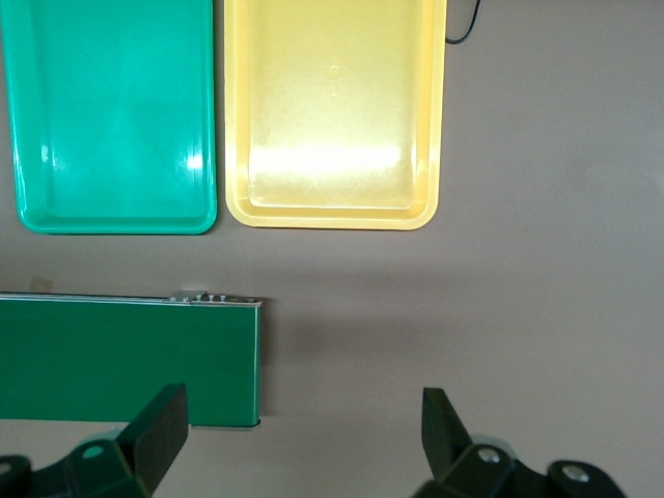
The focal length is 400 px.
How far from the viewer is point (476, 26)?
1.647ft

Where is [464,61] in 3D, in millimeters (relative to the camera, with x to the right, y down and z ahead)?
(165, -240, 506)

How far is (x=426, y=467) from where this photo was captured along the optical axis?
56.6cm

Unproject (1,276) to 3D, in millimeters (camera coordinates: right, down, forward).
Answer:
(-449, 35, 536)

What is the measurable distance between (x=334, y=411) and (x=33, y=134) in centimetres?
53.8

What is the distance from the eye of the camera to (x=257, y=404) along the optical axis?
496 millimetres

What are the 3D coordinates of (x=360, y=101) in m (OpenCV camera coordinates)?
(0.033, -0.191, 0.511)

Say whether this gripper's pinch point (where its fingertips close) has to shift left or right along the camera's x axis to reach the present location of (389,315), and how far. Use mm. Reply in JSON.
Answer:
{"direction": "right", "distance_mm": 85}

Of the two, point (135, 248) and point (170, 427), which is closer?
point (170, 427)

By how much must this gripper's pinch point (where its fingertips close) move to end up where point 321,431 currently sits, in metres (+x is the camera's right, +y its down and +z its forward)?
(-0.008, 0.192, 0.396)

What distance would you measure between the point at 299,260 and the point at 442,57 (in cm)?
30.8

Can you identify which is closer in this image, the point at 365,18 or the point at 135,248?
the point at 365,18

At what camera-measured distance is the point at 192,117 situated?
1.682 ft

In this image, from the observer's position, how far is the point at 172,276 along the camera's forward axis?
1.758 ft

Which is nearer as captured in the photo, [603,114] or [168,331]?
[168,331]

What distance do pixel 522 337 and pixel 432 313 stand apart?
0.129m

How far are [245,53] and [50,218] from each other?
33.3 centimetres

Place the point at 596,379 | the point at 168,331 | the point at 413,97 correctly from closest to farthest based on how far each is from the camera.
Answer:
1. the point at 168,331
2. the point at 413,97
3. the point at 596,379

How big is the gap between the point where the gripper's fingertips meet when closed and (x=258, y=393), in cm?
36.0

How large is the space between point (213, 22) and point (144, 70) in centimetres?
10.6

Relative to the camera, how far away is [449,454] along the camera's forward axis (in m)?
0.114

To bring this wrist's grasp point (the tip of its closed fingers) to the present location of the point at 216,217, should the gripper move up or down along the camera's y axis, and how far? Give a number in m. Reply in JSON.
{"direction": "up", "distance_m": 0.103}

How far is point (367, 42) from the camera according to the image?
1.648 feet

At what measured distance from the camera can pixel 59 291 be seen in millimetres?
538

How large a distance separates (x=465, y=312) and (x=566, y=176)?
222 millimetres

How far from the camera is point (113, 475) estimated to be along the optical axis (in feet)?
0.315

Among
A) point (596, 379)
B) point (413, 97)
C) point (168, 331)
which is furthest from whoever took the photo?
point (596, 379)
